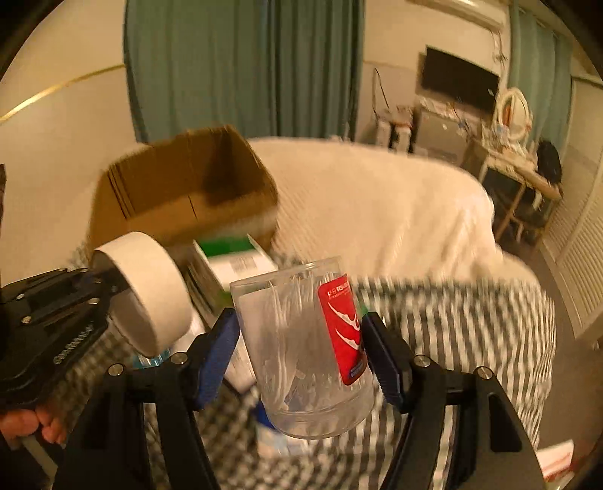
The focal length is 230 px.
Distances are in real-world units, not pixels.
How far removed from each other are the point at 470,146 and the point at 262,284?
2283 mm

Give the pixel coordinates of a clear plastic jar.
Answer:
[305,351]

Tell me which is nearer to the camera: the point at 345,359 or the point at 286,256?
the point at 345,359

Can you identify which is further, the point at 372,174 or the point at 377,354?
the point at 372,174

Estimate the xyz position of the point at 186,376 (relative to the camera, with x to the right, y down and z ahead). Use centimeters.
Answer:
(-3.8, 4.1, 6.3)

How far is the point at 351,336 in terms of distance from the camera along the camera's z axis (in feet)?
0.306

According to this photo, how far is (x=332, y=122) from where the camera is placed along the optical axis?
2031mm

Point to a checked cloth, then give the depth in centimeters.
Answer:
[452,339], 21.8 centimeters

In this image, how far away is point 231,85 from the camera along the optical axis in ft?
4.690

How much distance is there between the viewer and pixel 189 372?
2.51 inches

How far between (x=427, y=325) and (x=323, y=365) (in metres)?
0.222

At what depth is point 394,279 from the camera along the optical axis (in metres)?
0.352

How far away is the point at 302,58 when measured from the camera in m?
1.657

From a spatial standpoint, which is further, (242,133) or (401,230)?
(242,133)

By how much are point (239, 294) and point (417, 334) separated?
0.776ft

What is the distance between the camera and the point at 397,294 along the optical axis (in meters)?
0.313

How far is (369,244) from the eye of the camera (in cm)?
39.7

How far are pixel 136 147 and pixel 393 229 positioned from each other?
3.662ft

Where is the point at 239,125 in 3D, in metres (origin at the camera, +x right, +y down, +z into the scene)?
(-0.534, -1.091, 1.737)

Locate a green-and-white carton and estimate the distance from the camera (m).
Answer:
(234, 260), 0.275 m
